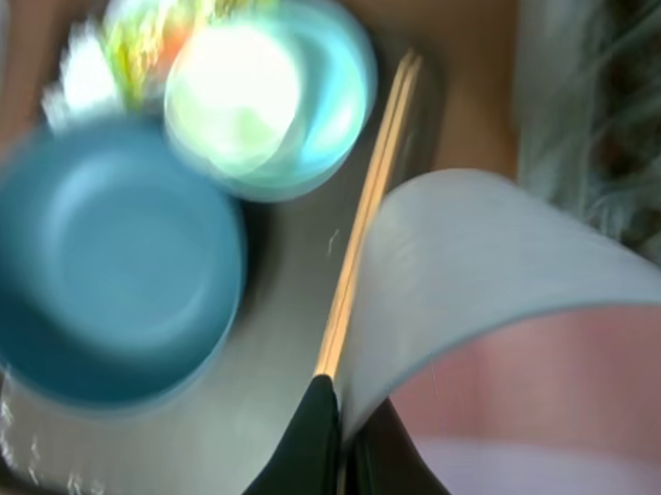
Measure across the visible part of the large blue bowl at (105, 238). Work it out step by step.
Actual span ≈ 19.6 cm
Edges: (1, 168), (200, 367)
Apparent span = √((200 − 1)² + (367 − 168)²) = 281 px
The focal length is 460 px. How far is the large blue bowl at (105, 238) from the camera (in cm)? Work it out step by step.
Distance from the camera = focal length × actual span / apparent span = 460 × 19.6 / 281 = 32.1 cm
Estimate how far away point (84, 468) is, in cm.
35.8
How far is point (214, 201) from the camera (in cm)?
31.5
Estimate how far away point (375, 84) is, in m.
0.336
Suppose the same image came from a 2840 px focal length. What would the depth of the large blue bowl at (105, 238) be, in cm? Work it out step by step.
Distance from the camera = focal length × actual span / apparent span = 2840 × 19.6 / 281 = 198.1 cm
